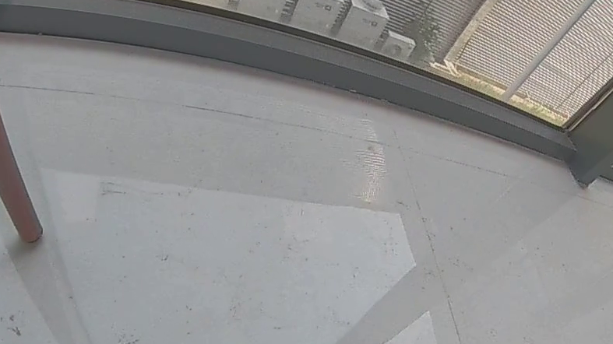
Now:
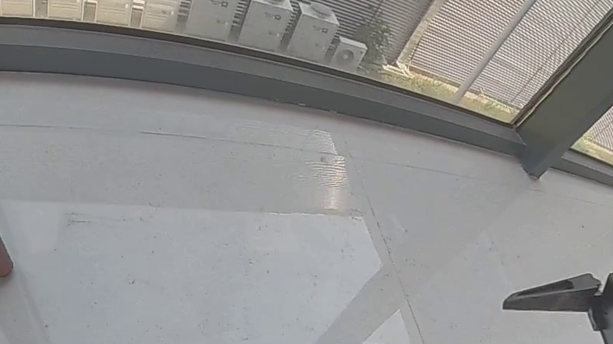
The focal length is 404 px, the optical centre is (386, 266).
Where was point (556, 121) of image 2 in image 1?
[606, 131]
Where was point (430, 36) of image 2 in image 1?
[479, 36]
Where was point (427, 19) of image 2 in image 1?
[477, 18]
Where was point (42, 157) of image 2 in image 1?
[82, 124]
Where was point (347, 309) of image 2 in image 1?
[385, 305]
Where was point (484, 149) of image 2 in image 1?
[534, 151]
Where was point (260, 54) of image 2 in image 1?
[311, 35]
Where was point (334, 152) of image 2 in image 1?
[382, 142]
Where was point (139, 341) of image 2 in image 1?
[166, 321]
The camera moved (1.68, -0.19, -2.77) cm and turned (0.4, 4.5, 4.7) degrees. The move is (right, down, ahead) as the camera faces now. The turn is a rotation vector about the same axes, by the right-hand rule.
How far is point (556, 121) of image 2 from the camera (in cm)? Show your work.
Same point in image 1: (606, 131)
Lens distortion: too large to triangulate
Estimated depth ≈ 109.0 cm
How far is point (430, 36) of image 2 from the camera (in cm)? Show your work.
Same point in image 1: (479, 36)
Lens distortion: too large to triangulate
Estimated depth ≈ 82.0 cm
